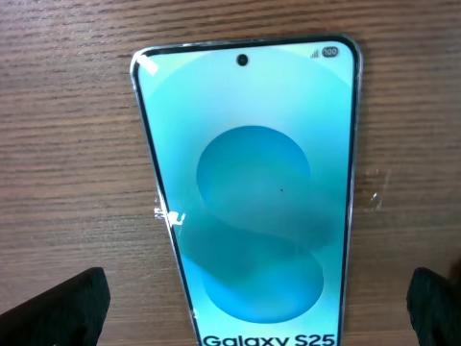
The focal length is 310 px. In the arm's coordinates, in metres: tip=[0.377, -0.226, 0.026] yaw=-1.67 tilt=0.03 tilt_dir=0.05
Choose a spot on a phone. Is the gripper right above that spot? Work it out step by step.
Phone: at (249, 101)
Going straight down, the gripper lands at: (259, 232)
Gap right in the image: about -0.004 m
Gap up in the image: about 0.051 m
Image right, in the arm's axes = (cos(yaw), sin(yaw)) = (cos(-1.67), sin(-1.67)) = (-0.099, -0.995)
Image up, in the arm's axes = (-sin(yaw), cos(yaw)) = (0.995, -0.099)
Move = gap right * image right + gap up * image up = -0.004 * (-0.099, -0.995) + 0.051 * (0.995, -0.099) = (0.051, -0.001) m
New position = tip + move = (0.377, -0.226) + (0.051, -0.001) = (0.428, -0.227) m
Distance to move = sqrt(0.051^2 + (-0.001)^2) = 0.051 m
Lined up (within 0.02 m)? 0.051 >= 0.02, so no
